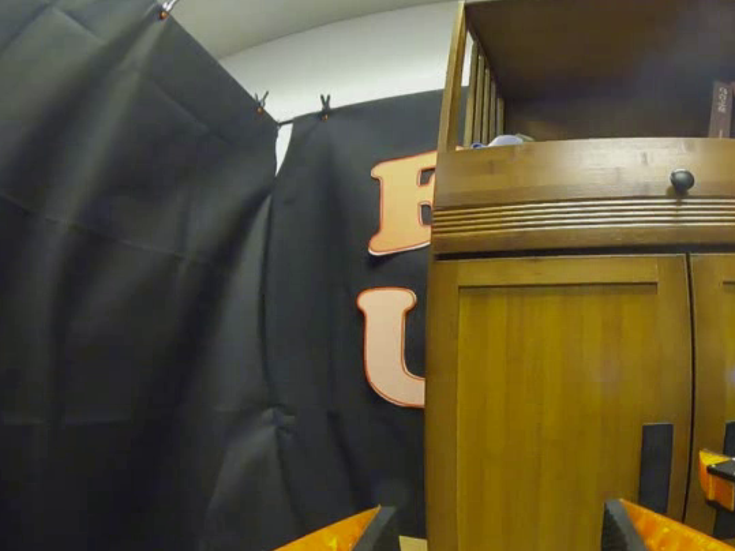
Of the two, the point at (580, 362) and the point at (168, 107), the farther is the point at (168, 107).
The distance from the camera to the point at (154, 141) is 908 millimetres.
The image puts the small dark knob at pixel (682, 179) at a depth of 362 millimetres.
